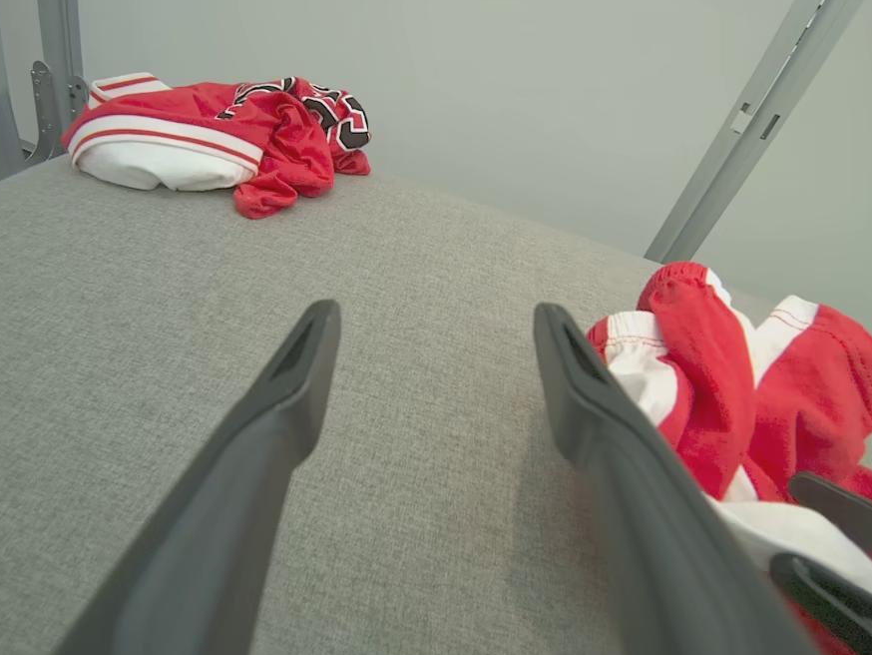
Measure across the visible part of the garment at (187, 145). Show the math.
Physical size ≈ 21.9 cm
Opposite edges: (64, 142), (360, 150)
Apparent size = √((360 - 64)² + (150 - 142)²) = 296 px
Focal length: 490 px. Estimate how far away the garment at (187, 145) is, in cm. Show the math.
Distance = focal length × physical size / apparent size = 490 × 21.9 / 296 = 36.3 cm
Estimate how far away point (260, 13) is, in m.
0.686
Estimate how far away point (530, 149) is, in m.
0.717
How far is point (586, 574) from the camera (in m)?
0.190
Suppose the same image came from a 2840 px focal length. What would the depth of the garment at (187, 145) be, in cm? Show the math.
Distance = focal length × physical size / apparent size = 2840 × 21.9 / 296 = 210.1 cm
